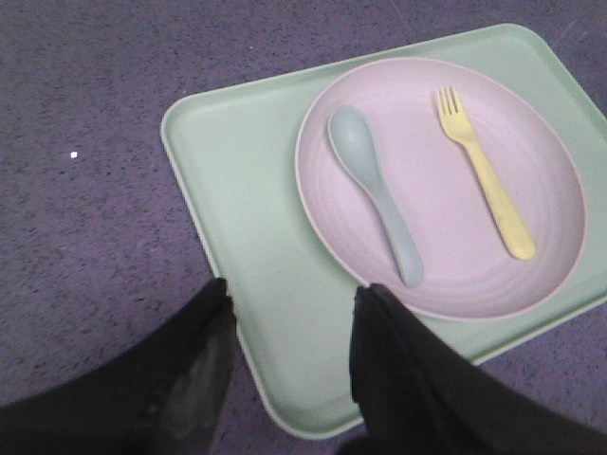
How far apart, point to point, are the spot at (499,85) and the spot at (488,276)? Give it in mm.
163 mm
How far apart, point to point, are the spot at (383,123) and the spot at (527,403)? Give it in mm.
337 mm
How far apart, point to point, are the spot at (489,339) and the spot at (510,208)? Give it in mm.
105 mm
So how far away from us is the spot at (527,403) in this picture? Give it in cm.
7.0 cm
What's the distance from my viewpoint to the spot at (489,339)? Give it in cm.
32.3 cm
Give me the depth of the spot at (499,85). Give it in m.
0.393 m
